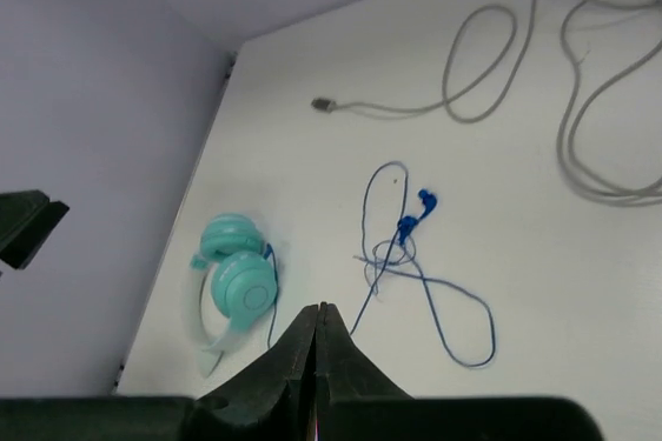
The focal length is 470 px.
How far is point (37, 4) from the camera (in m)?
0.721
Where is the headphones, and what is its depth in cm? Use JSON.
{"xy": [244, 279], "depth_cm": 56.8}
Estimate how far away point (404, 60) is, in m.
0.614
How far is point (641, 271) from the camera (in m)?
0.365
